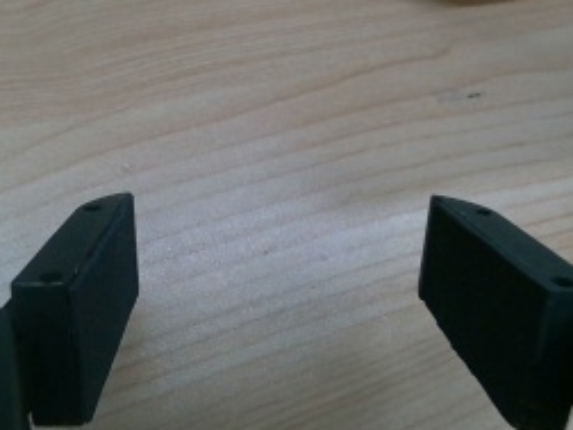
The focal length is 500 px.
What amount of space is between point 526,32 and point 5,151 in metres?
0.190

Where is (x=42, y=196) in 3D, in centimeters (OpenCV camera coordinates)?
(-6.2, -0.5, 12.0)

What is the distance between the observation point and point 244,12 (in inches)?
6.67

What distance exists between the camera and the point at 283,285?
125 millimetres

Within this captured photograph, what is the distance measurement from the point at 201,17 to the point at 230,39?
14 millimetres

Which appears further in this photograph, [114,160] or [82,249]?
[114,160]

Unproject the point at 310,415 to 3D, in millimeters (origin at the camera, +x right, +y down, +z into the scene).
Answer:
(5, 45, 112)

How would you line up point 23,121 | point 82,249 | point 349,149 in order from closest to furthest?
point 82,249 → point 23,121 → point 349,149

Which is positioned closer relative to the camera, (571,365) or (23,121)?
(571,365)

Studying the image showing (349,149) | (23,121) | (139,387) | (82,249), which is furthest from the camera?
(349,149)

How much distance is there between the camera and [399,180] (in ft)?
0.488

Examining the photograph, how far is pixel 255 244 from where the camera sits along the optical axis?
12.8cm

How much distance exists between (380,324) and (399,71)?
9.0 centimetres

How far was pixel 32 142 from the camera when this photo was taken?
12.7cm

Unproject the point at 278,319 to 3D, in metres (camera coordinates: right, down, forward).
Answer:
(-0.002, 0.025, 0.120)

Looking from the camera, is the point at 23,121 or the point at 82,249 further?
the point at 23,121

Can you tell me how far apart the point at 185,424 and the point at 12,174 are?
7.6 centimetres

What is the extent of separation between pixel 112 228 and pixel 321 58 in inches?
4.29

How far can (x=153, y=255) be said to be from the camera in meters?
0.120

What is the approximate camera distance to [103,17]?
154 mm

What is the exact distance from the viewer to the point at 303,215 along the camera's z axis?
136mm

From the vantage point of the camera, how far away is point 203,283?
4.72 inches

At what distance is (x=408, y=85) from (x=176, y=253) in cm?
9.9
